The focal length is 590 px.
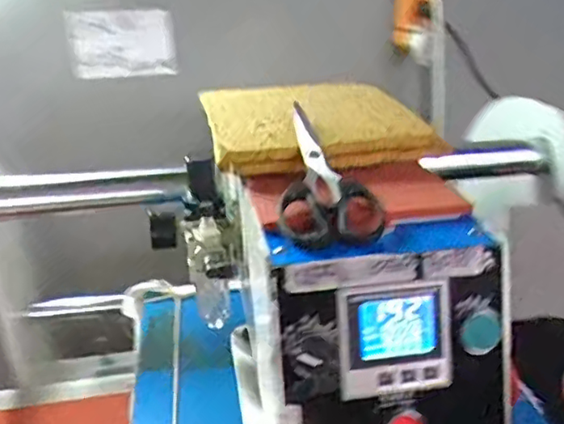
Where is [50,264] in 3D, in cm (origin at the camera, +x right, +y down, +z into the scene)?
(-40.4, 9.1, 103.6)

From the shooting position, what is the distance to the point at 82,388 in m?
0.872

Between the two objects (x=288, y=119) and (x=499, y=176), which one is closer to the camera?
(x=288, y=119)

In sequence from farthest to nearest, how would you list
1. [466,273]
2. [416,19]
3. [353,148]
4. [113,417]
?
1. [416,19]
2. [113,417]
3. [353,148]
4. [466,273]

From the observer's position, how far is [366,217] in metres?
0.404

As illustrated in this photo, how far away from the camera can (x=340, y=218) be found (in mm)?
395

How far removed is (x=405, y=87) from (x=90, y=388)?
0.704m

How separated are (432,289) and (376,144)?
0.144 metres

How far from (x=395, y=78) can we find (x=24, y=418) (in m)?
0.772

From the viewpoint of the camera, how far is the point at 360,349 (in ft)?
1.241

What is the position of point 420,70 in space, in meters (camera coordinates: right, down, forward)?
(0.230, -0.234, 0.987)

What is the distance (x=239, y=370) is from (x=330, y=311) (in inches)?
8.49

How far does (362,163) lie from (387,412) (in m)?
0.192

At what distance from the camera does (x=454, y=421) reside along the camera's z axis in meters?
0.393

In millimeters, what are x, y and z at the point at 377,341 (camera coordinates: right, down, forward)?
(61, 83, 379)

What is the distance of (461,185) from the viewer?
0.837 m

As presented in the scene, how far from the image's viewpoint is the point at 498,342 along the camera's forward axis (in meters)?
0.385

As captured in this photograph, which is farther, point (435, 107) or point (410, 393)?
point (435, 107)

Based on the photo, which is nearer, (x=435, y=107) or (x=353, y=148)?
(x=353, y=148)

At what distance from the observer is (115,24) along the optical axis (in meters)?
0.942

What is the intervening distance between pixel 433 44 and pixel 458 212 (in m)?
0.601

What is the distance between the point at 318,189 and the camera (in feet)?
1.424

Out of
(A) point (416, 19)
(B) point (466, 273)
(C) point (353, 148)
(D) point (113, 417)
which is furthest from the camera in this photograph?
(A) point (416, 19)
